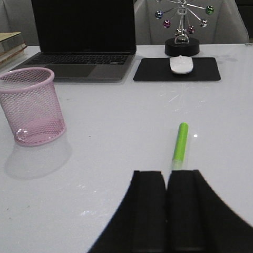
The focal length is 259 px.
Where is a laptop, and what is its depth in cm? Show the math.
Position in the image: (82, 37)
Opposite edges: (38, 40), (135, 40)
Apparent span = 135 - 38 = 97 px
Physical span ≈ 29.5 cm
Distance = focal length · physical span / apparent span = 259 · 29.5 / 97 = 78.8 cm
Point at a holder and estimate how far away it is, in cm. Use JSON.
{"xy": [31, 106], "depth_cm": 38.1}
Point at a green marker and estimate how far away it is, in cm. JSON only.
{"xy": [179, 144], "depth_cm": 38.0}
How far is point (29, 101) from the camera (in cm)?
37.4
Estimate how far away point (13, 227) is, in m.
0.288
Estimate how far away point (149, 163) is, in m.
0.369
